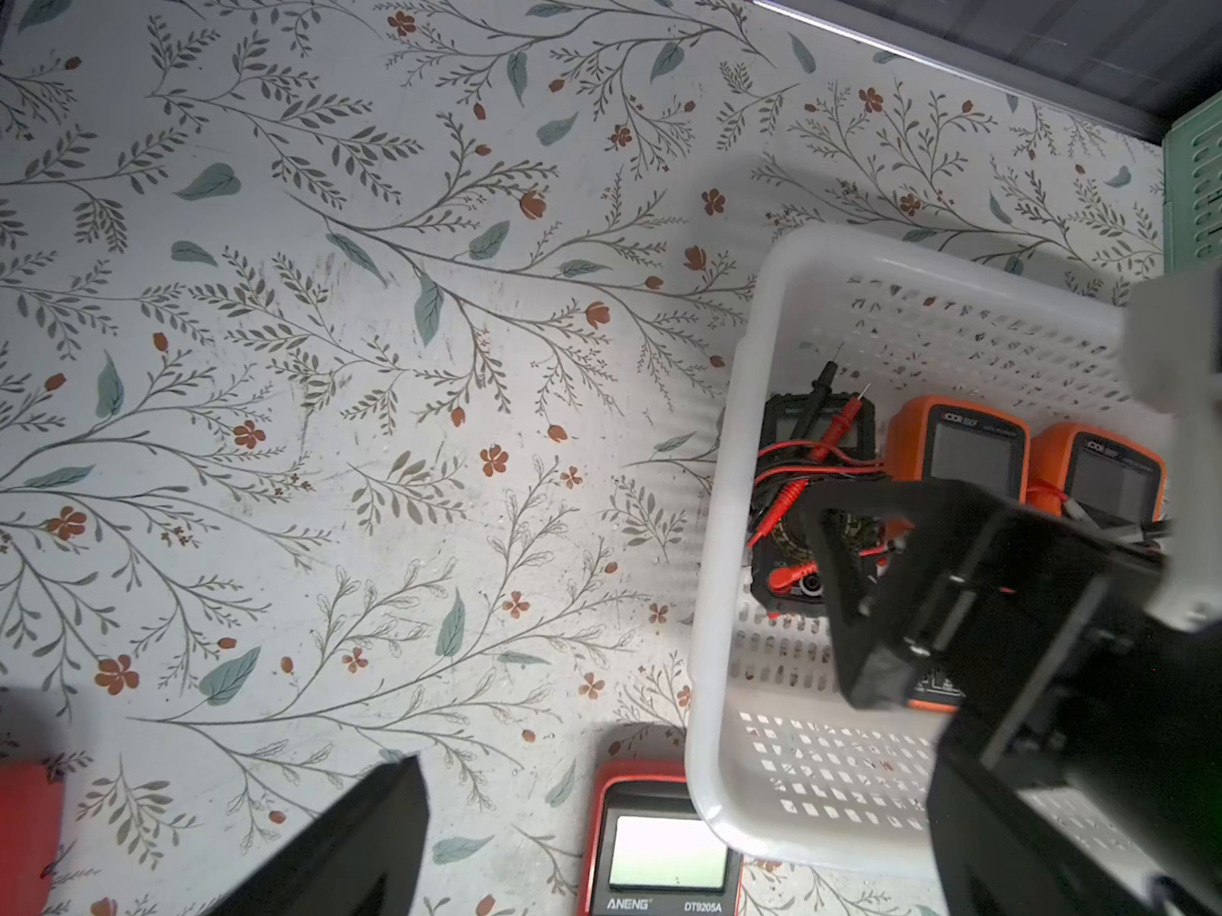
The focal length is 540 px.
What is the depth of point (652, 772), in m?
0.292
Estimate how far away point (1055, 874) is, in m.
0.067
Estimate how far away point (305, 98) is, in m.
0.315
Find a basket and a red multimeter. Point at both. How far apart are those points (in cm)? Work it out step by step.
Basket: pixel (743, 375), depth ≈ 23.9 cm
Red multimeter: pixel (663, 868), depth ≈ 28.7 cm
Offset across the image ≈ 23.8 cm
Depth offset = 28.7 − 23.9 = 4.8 cm
Total distance = √(offset across the image² + depth offset²) = √(23.8² + 4.8²) = 24.3 cm
